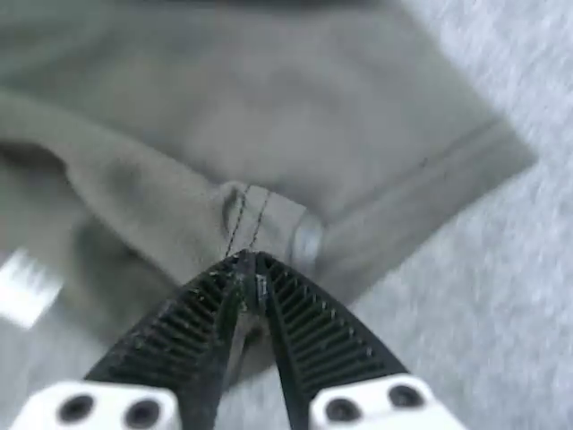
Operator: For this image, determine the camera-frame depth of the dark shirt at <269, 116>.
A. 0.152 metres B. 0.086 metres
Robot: A
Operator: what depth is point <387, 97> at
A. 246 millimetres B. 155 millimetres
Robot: B
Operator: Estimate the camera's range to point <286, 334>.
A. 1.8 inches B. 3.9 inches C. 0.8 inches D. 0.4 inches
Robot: B
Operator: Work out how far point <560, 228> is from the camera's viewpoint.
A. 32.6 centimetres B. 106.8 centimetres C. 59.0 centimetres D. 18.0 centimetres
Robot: D
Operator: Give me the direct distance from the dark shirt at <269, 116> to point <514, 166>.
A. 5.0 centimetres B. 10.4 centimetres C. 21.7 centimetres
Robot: B
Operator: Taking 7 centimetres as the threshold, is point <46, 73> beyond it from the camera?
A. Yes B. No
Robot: A
